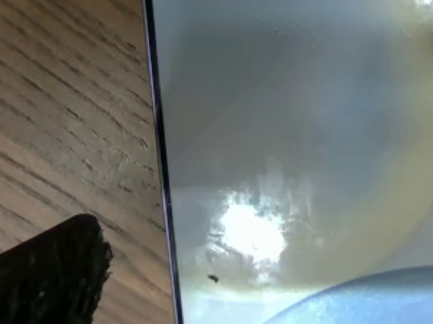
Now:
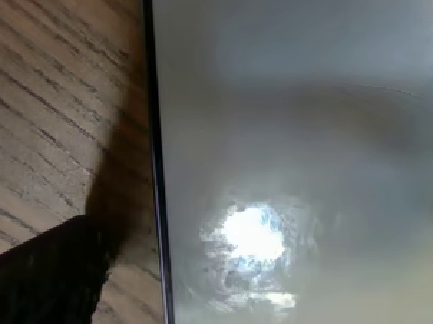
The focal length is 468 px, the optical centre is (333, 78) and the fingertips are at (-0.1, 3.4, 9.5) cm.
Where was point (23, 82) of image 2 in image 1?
[52, 70]
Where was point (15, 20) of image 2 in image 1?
[45, 21]
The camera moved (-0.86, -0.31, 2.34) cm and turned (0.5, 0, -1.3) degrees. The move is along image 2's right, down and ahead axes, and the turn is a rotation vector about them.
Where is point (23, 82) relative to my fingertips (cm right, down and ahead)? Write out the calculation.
Match in image 1: (52, 70)
Lens distortion: small
Corrected for the turn = (52, 70) rotated by (-0.5, 0, 1.3) degrees = (52, 68)
Shift in x = 52 − 23 = 29 px
Pixels from centre = 52 − 333 = -281 px
Depth = (focal length × move right − pixels from centre × move ahead) / shift = (468 × (-0.86) − (-281) × 2.34) / 29 = (-402.48 − (-657.54)) / 29 = 255.06 / 29 = 8.8 cm
Right of the camera = (x − centre x) × depth / focal length = (23 − 333) × 8.8 / 468 = -5.8 cm
Down from the camera = (y − centre y) × depth / focal length = (82 − 78) × 8.8 / 468 = 0.1 cm
Offset = (right, down, depth) − fingertips = (-5.8, 0.1, 8.8) − (-0.1, 3.4, 9.5) = (-5.7, -3.3, -0.7) cm
Would closing now pinch that exact spot? no
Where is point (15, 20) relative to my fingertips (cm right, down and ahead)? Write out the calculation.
Match in image 1: (45, 21)
Lens distortion: small
Corrected for the turn = (45, 21) rotated by (-0.5, 0, 1.3) degrees = (47, 19)
Shift in x = 47 − 15 = 32 px
Pixels from centre = 47 − 333 = -286 px
Depth = (focal length × move right − pixels from centre × move ahead) / shift = (468 × (-0.86) − (-286) × 2.34) / 32 = (-402.48 − (-669.24)) / 32 = 266.76 / 32 = 8.3 cm
Right of the camera = (x − centre x) × depth / focal length = (15 − 333) × 8.3 / 468 = -5.6 cm
Down from the camera = (y − centre y) × depth / focal length = (20 − 78) × 8.3 / 468 = -1.0 cm
Offset = (right, down, depth) − fingertips = (-5.6, -1.0, 8.3) − (-0.1, 3.4, 9.5) = (-5.5, -4.4, -1.2) cm
Would closing now pinch that exact spot? no
